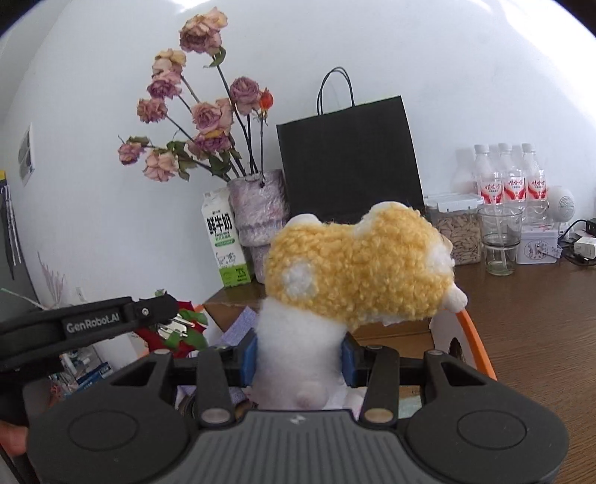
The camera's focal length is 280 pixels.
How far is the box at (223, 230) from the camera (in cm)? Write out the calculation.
Actual size ≈ 23.7 cm
Edge pixels: (212, 191), (240, 284)
Size in pixels = sqrt((240 - 212)^2 + (284 - 191)^2) = 97 px
Distance from the camera = focal length * actual size / size in pixels = 280 * 23.7 / 97 = 68.4 cm
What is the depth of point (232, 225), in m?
0.624
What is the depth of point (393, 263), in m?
0.104
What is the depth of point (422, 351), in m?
0.285
